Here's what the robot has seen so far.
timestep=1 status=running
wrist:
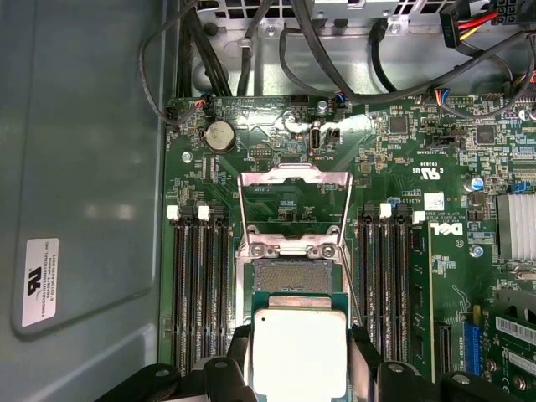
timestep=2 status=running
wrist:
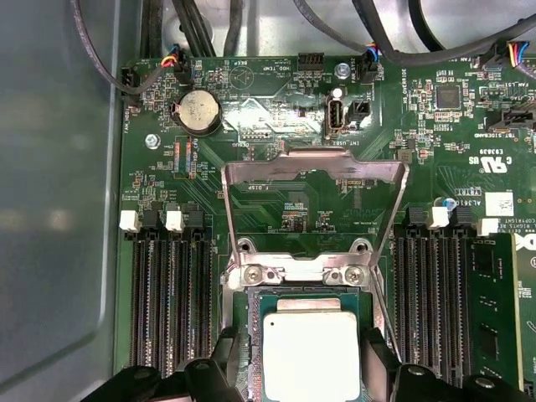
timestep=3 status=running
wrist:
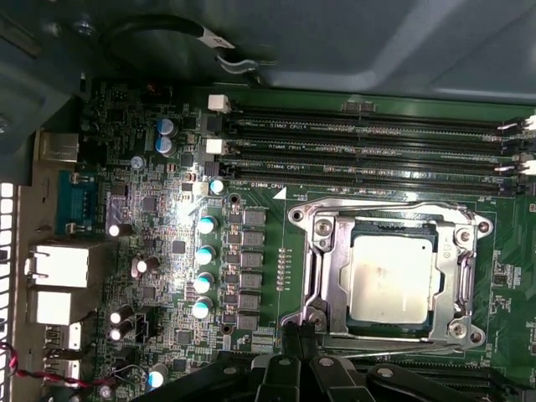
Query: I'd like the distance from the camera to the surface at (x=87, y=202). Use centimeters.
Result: Roughly 16.4 cm from the viewpoint.
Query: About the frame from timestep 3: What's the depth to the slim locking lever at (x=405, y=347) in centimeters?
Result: It's about 16.6 cm away.
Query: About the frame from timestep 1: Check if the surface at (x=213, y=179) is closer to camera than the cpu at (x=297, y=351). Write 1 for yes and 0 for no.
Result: 0
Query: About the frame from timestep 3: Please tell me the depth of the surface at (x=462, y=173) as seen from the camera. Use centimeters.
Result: About 16.5 cm.
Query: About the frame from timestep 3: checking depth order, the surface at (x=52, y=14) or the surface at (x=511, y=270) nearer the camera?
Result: The surface at (x=52, y=14), I think.
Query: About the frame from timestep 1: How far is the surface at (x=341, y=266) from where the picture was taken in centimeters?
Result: It's 21.9 cm away.
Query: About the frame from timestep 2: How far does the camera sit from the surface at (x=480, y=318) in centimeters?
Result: The surface at (x=480, y=318) sits about 14.1 cm away.
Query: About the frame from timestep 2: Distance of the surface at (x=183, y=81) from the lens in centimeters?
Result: It's roughly 16.4 cm from the lens.
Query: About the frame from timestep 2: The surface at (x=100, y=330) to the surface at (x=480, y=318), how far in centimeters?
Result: roughly 16.9 cm
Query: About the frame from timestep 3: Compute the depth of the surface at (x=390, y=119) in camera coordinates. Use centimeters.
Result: 16.5 cm from the camera.
